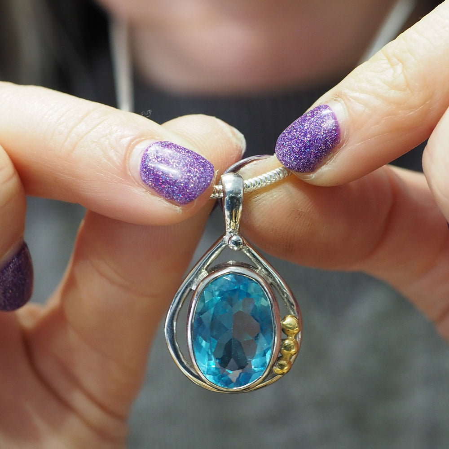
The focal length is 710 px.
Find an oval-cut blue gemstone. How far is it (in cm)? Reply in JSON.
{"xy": [232, 330], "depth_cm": 11.1}
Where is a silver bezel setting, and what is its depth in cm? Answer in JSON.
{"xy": [217, 270], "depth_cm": 11.2}
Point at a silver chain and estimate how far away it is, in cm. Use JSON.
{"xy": [256, 181], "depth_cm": 11.1}
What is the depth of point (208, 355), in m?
0.112
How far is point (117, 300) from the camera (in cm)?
12.7
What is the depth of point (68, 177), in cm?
11.2
